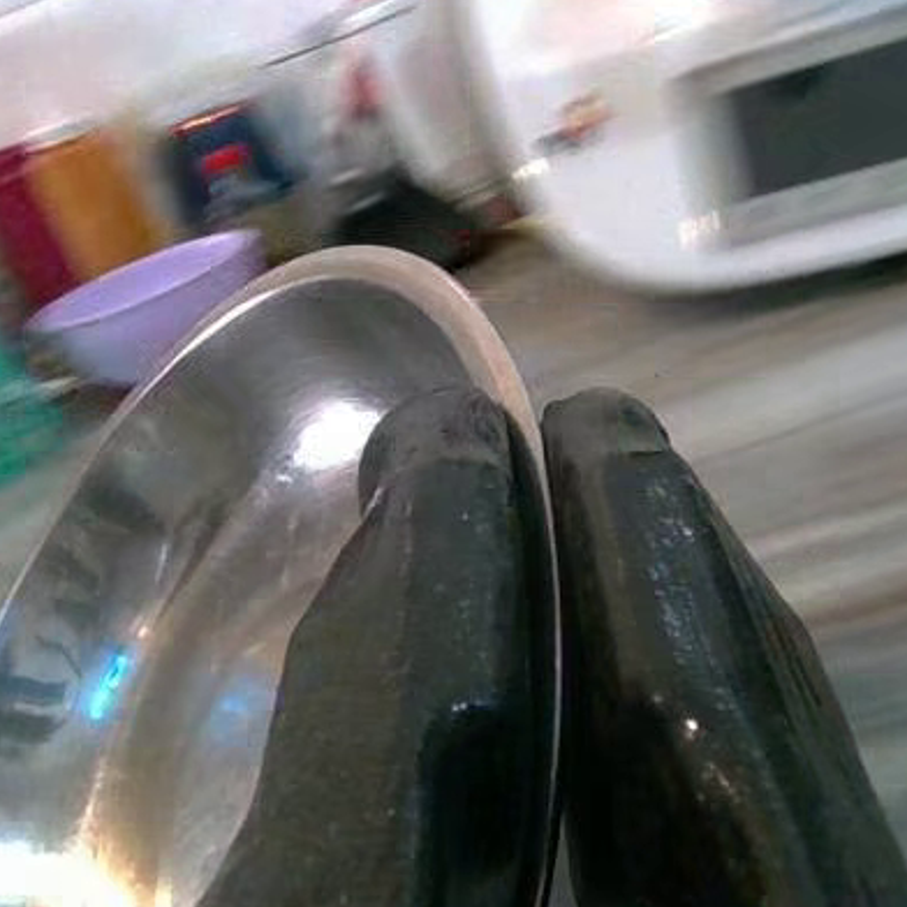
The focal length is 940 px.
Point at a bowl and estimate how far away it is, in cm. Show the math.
Location: (116, 322)
Opposite edges: (65, 356), (261, 257)
Apparent span = √((261 − 65)² + (356 − 257)²) = 220 px
True span ≈ 12.1 cm
Depth = focal length × true span / apparent span = 940 × 12.1 / 220 = 51.7 cm
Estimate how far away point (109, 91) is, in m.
0.68
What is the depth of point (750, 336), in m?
0.34
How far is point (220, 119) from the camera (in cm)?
61.0
